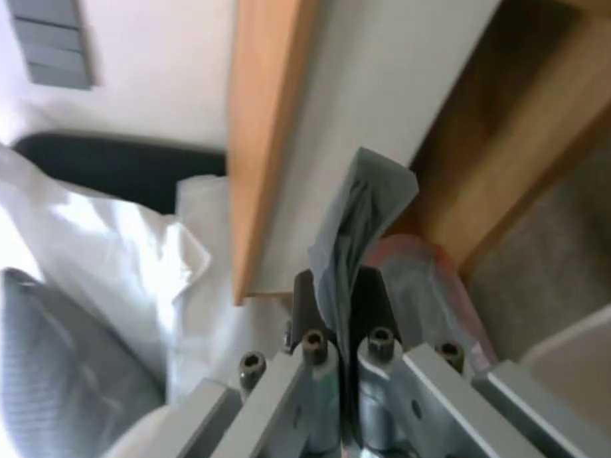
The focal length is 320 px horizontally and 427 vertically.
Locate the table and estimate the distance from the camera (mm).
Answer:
[262,121], 303 mm

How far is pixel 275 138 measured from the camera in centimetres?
27.6

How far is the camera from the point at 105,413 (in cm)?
50.0

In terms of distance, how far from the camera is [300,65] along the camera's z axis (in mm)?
236

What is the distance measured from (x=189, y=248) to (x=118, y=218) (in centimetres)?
15.0

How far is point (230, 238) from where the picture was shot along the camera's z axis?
57.5 centimetres

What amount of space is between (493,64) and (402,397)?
1.690 feet

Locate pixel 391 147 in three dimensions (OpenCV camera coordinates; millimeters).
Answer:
(89, -64, 335)

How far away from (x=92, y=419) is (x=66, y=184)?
31.5 cm

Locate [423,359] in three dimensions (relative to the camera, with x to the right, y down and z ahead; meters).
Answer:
(0.027, 0.023, 0.074)

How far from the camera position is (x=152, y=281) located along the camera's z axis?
573 millimetres

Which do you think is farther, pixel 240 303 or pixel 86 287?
pixel 86 287

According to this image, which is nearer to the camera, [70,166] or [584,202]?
[584,202]

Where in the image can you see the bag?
(359,215)

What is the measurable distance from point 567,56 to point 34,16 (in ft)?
2.397

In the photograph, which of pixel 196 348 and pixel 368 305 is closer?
pixel 368 305

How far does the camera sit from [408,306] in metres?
0.557

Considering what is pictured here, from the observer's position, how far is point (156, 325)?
58.6 centimetres

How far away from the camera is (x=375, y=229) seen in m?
0.114
